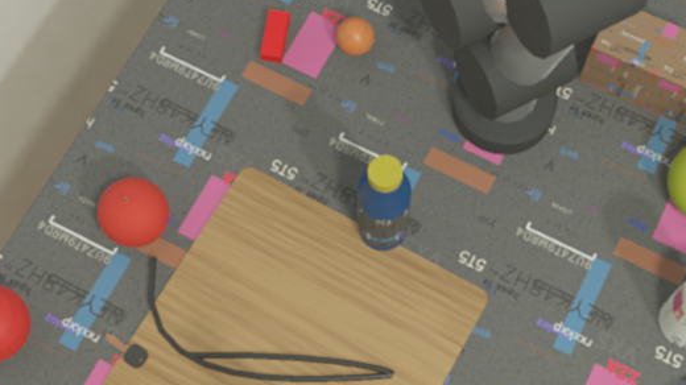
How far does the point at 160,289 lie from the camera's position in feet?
3.60

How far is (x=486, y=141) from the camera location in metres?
1.11

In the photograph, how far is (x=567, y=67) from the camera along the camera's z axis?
1035mm

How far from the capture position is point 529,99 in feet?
3.43

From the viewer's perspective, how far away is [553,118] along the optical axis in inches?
44.15

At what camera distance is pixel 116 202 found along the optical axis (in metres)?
1.06

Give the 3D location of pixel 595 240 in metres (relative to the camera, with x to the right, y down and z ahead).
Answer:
(0.253, 0.048, 1.105)

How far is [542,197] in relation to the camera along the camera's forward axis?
3.683ft

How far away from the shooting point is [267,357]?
1.06 meters
